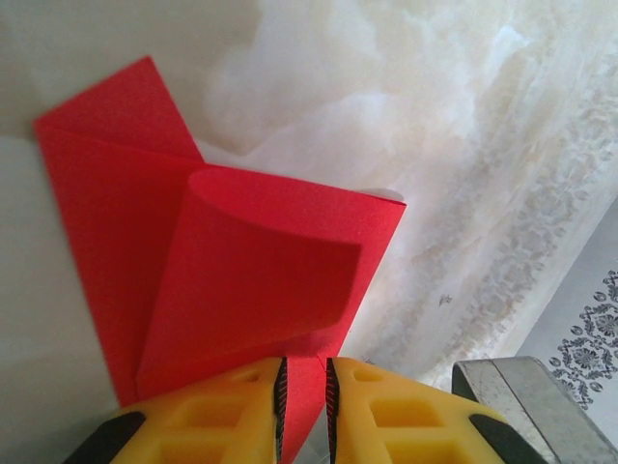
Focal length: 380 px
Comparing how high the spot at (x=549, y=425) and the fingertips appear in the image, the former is lower.
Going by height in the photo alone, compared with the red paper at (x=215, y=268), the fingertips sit lower.
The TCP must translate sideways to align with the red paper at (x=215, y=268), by 15 mm left.
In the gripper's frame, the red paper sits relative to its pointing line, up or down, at 39 mm up.
